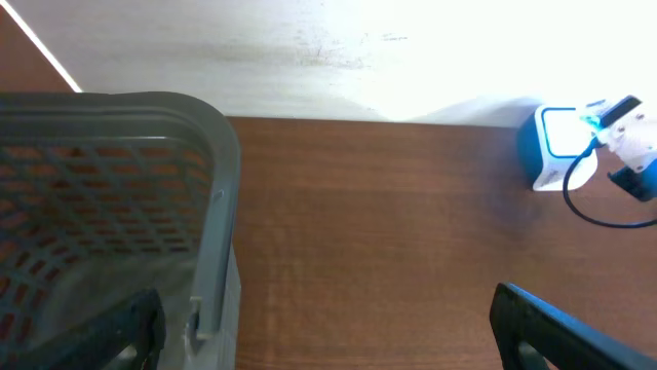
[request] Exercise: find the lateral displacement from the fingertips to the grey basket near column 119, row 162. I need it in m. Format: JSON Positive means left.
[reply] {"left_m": 0.178}
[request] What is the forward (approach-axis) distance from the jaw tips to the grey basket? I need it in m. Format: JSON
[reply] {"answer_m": 0.190}
